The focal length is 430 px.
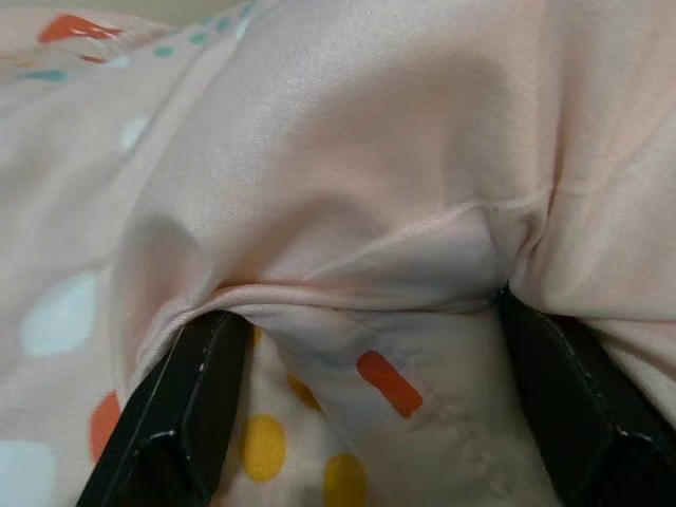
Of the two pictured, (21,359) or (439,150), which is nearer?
(439,150)

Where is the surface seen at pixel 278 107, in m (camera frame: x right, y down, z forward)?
(-0.009, -0.022, 0.067)

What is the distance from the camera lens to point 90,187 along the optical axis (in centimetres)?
11.9

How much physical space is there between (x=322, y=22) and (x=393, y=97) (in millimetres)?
16

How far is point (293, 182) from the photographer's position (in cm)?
7.0

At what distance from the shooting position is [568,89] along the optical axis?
66 millimetres

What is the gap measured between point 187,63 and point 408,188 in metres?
0.100

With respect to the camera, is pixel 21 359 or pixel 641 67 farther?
pixel 21 359

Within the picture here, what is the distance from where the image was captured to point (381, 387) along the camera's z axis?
0.088 m

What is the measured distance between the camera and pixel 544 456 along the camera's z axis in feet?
0.264

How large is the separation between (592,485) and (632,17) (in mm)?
71

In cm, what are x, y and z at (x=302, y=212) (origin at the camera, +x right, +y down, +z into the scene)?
(-0.6, -0.6, 7.4)

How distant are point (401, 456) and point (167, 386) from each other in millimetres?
48

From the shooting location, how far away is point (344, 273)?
8.1 cm

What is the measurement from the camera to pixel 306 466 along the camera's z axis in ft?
0.289

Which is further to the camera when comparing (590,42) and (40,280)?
(40,280)

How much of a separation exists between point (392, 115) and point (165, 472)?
0.066 metres

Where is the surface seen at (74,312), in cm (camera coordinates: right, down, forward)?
(-6.3, 1.5, 10.1)

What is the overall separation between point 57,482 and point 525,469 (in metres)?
0.094

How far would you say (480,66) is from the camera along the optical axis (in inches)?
2.43

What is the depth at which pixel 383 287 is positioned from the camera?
82 millimetres
